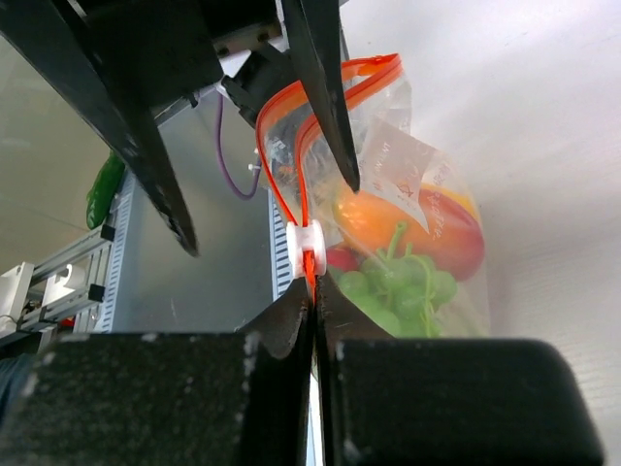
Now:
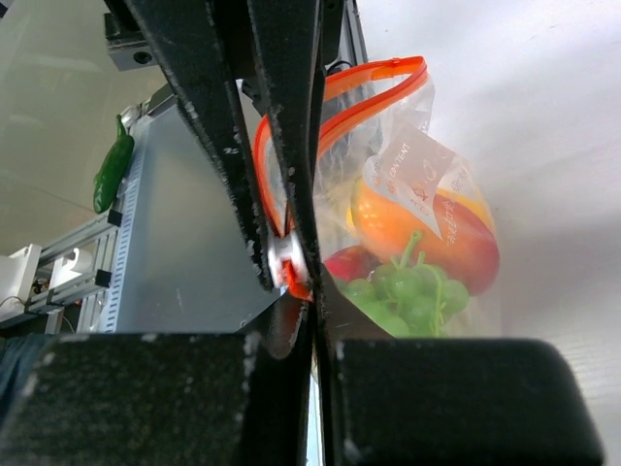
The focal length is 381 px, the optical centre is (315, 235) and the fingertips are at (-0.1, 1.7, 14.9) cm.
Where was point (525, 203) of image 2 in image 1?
[506, 200]
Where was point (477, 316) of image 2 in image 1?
[466, 303]
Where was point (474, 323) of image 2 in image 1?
[464, 311]
